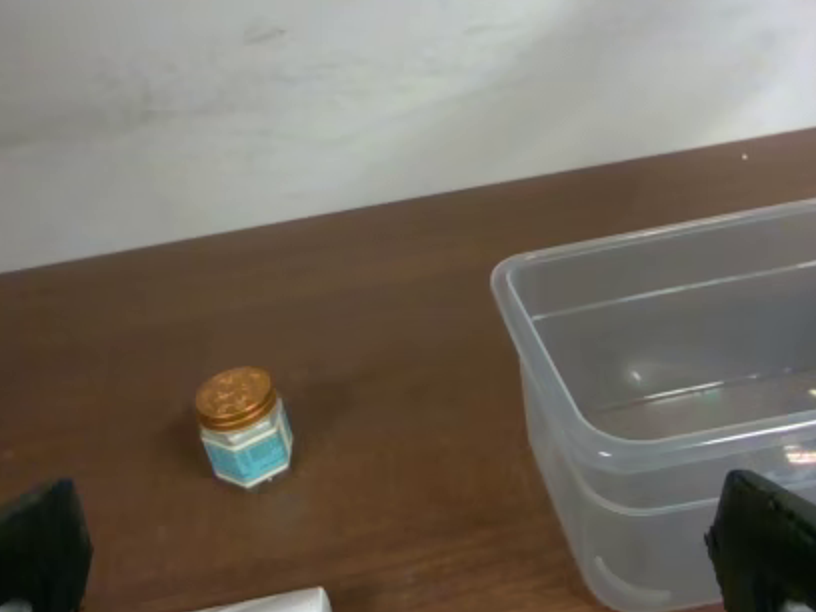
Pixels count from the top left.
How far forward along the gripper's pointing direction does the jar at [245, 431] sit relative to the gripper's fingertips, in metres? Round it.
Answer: Roughly 0.18 m.
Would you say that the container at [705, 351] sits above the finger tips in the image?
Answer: Yes.
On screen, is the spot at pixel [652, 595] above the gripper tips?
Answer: No.
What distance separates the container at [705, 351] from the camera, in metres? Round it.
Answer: Roughly 0.34 m.
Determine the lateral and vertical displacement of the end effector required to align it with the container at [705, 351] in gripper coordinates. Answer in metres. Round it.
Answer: Right: 0.16 m / down: 0.11 m.
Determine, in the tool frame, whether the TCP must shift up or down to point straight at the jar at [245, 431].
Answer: Down.
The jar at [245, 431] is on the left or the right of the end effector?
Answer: Left.
